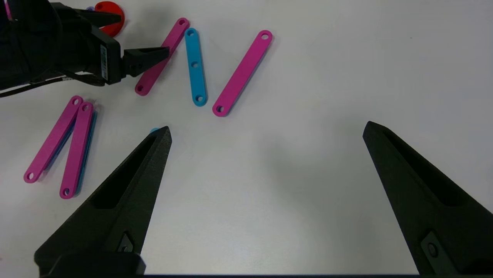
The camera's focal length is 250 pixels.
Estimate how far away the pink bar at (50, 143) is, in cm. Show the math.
True size ≈ 12.9 cm
Edge pixels: (27, 182), (80, 97)
Size in the image = √((80 - 27)² + (182 - 97)²) = 100 px
Distance = focal length × true size / size in the image = 250 × 12.9 / 100 = 32.2 cm
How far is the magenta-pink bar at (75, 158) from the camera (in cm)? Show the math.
True size ≈ 12.9 cm
Edge pixels: (66, 198), (88, 102)
Size in the image = √((88 - 66)² + (198 - 102)²) = 98 px
Distance = focal length × true size / size in the image = 250 × 12.9 / 98 = 32.9 cm
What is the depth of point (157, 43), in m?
0.36
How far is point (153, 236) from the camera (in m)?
0.29
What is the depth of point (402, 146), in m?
0.10
